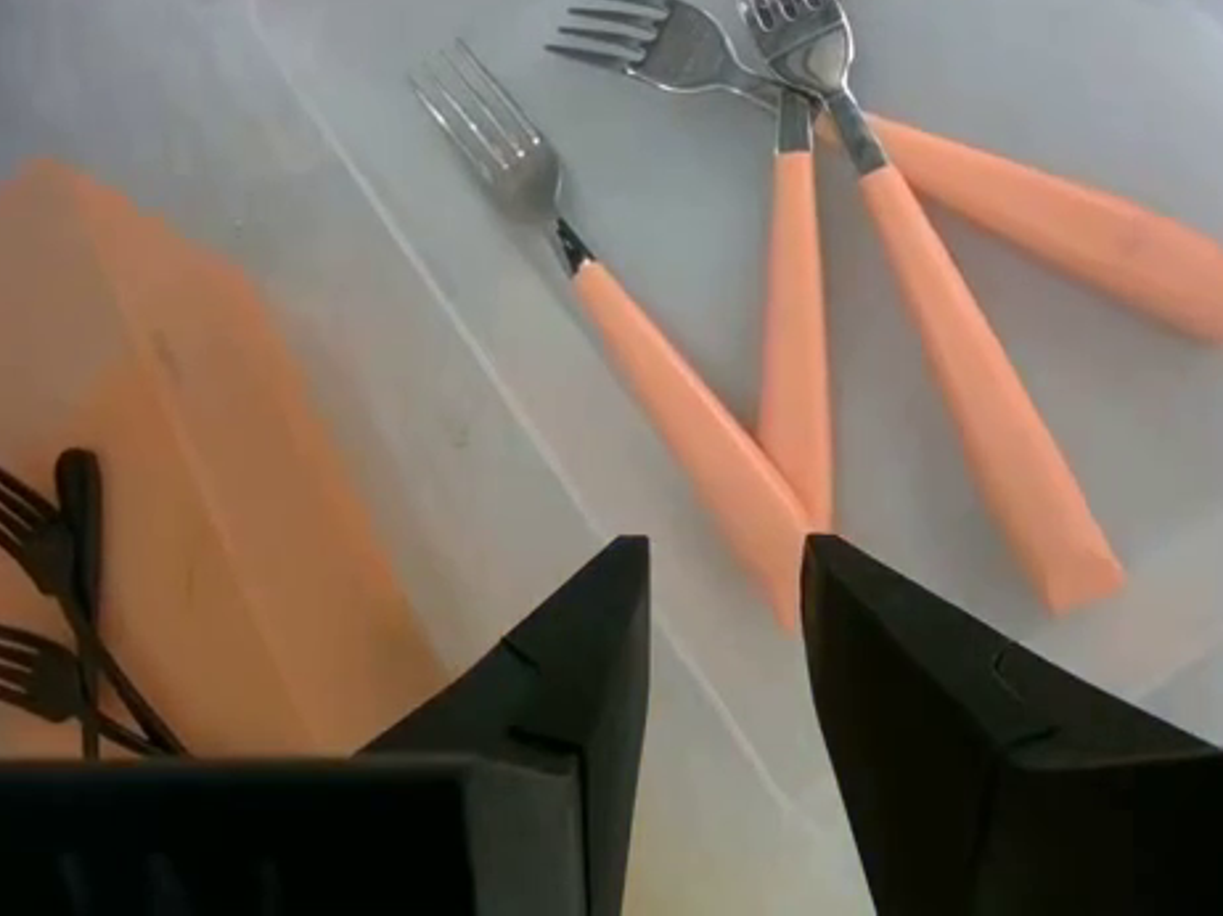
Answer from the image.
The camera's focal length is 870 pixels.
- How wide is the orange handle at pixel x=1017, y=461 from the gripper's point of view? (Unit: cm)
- From the image, the width of the orange handle at pixel x=1017, y=461 is estimated at 1.7 cm.
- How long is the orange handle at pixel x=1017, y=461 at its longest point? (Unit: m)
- At full length, the orange handle at pixel x=1017, y=461 measures close to 0.111 m.
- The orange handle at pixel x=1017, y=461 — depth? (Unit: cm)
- The camera is separated from the orange handle at pixel x=1017, y=461 by 19.8 cm.
